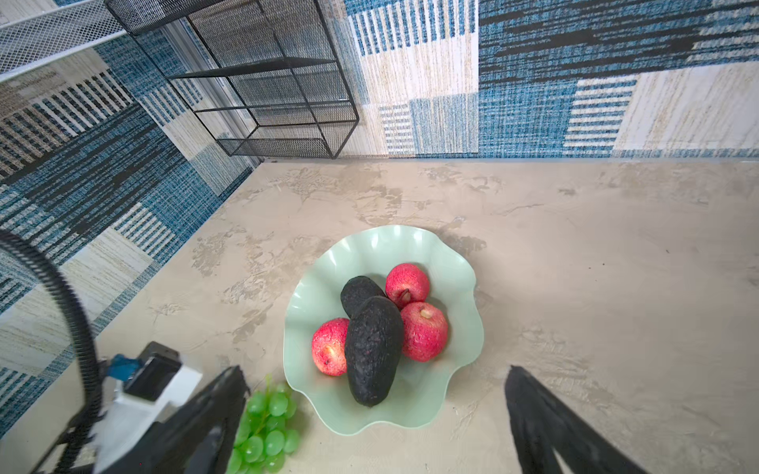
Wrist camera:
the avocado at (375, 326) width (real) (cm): 5.3
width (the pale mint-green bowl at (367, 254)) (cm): 21.4
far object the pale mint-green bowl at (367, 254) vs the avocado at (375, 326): pale mint-green bowl
